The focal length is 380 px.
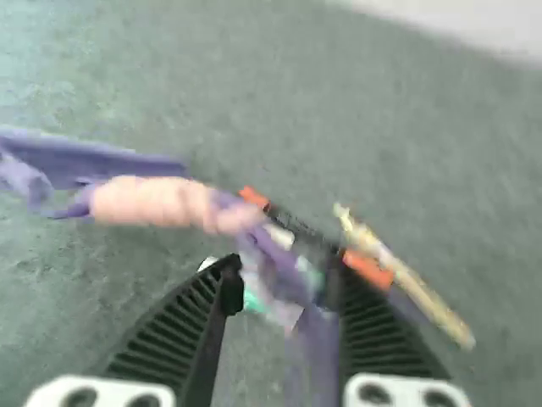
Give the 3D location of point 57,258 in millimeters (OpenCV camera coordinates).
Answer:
(-173, 42, 299)

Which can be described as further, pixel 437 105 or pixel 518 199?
pixel 437 105

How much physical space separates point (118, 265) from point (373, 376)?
0.264 meters

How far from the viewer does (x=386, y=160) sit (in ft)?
1.146

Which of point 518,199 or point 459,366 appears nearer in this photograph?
point 459,366

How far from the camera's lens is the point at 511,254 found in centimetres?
31.0

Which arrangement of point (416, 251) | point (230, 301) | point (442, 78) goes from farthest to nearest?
point (442, 78) > point (416, 251) > point (230, 301)

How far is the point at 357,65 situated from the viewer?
40.4cm

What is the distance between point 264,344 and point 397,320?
0.647ft

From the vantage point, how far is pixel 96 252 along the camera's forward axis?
302mm

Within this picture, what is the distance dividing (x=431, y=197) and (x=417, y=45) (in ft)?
0.627

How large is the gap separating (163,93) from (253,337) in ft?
0.810

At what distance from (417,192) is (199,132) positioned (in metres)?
0.204

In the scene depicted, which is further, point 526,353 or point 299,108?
point 299,108

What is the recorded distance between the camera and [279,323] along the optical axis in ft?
0.913

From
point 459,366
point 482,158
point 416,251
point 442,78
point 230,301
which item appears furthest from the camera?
point 442,78

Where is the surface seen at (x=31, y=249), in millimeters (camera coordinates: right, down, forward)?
(-195, 36, 301)

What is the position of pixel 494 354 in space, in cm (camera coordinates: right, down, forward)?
(15.4, 10.8, 27.4)

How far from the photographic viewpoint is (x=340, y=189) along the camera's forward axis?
13.15 inches

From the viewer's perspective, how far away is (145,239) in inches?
12.11

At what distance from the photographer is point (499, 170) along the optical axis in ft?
1.141

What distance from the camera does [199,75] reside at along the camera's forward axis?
0.390 meters

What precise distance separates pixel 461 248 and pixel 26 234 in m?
0.350
